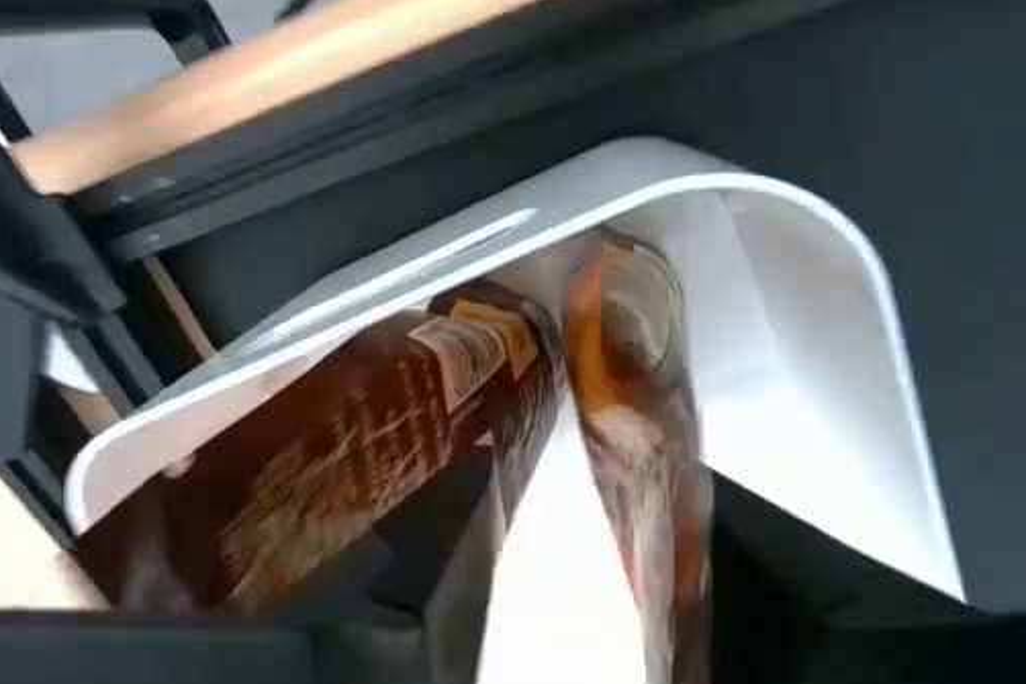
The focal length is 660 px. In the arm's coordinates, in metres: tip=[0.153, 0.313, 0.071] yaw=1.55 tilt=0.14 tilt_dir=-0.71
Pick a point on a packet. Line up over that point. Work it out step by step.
Packet: at (640, 507)
Going straight down, the gripper lands at: (571, 338)
Offset right in the image ≈ 0.009 m
Offset up in the image ≈ 0.009 m (as if seen from straight overhead; perspective puts the point's pixel below the landing spot)
Image right, in the arm's axes = (cos(yaw), sin(yaw)) = (cos(1.55), sin(1.55)) = (0.021, 1.000)
Image up, in the arm's axes = (-sin(yaw), cos(yaw)) = (-1.000, 0.021)
Move = offset right · image right + offset up · image up = 0.009 · (0.021, 1.000) + 0.009 · (-1.000, 0.021) = (-0.009, 0.009) m
Target = tip + move = (0.153, 0.313) + (-0.009, 0.009) = (0.144, 0.322) m
Length of the move = √((-0.009)² + 0.009²) = 0.013 m
Lined up before the move (within 0.02 m)? 0.013 < 0.02, so yes
